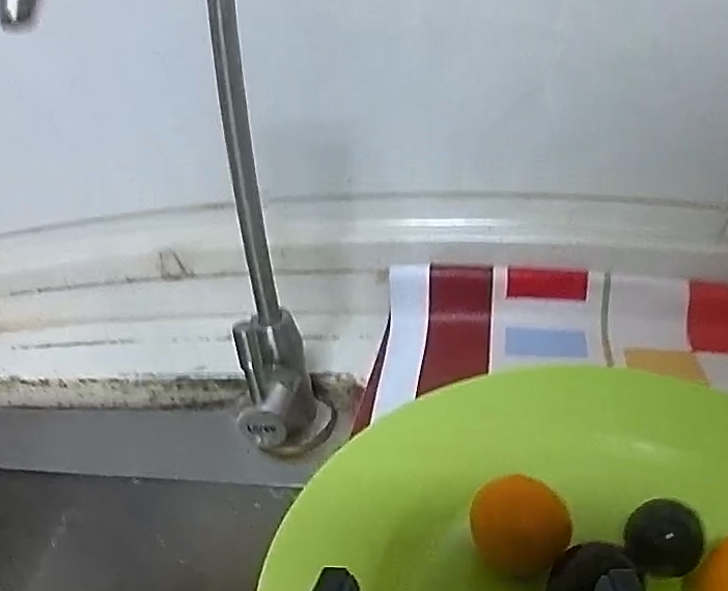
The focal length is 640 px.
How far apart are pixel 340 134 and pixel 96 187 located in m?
0.151

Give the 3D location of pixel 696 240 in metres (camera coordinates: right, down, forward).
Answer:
(0.171, -0.035, 0.302)

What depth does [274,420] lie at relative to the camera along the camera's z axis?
0.251m

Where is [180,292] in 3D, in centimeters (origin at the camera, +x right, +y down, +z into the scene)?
(-10.6, -0.4, 36.1)

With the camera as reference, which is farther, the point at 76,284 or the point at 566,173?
the point at 76,284

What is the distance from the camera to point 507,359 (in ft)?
0.982

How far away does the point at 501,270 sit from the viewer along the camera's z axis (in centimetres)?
31.9

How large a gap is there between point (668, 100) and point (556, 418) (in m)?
0.168

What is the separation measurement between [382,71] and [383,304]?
0.122 metres

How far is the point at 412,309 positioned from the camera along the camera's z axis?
328 mm

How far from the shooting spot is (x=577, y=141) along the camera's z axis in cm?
29.9

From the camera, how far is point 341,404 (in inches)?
11.79

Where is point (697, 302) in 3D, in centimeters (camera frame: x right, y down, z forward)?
(17.1, -0.2, 29.9)

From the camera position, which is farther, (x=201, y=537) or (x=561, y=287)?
(x=561, y=287)

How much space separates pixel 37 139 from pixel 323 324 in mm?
211

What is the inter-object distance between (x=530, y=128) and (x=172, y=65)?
185 mm

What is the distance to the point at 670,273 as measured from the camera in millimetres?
303

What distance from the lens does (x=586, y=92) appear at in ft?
0.934

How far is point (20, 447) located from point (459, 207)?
0.888 feet

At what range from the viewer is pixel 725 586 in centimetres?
15.1

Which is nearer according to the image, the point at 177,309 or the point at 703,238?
the point at 703,238

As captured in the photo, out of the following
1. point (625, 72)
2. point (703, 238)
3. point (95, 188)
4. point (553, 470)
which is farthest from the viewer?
point (95, 188)

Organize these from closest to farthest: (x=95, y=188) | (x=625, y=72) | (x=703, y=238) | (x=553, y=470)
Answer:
(x=553, y=470), (x=625, y=72), (x=703, y=238), (x=95, y=188)
